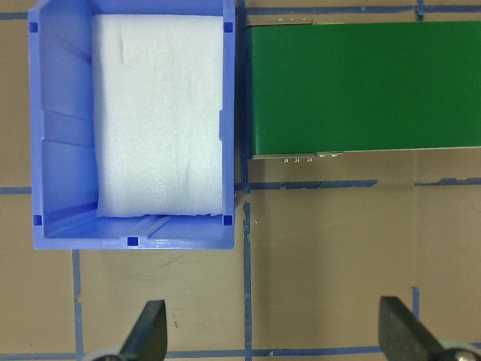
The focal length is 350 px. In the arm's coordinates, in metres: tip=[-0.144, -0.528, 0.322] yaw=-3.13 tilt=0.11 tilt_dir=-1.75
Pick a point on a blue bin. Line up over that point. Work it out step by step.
Blue bin: at (64, 165)
Spot straight below the gripper: (248, 221)
Gap right in the image ≈ -0.206 m
Gap up in the image ≈ 0.078 m
Image right, in the arm's axes = (cos(yaw), sin(yaw)) = (cos(-3.13), sin(-3.13)) = (-1.000, -0.012)
Image up, in the arm's axes = (-sin(yaw), cos(yaw)) = (0.012, -1.000)
Move = gap right × image right + gap up × image up = -0.206 × (-1.000, -0.012) + 0.078 × (0.012, -1.000) = (0.207, -0.076) m
Goal = tip + move = (-0.144, -0.528) + (0.207, -0.076) = (0.063, -0.604) m
Distance to move = √(0.207² + (-0.076)²) = 0.221 m
Lined up already (within 0.02 m)? 0.221 ≥ 0.02, so no
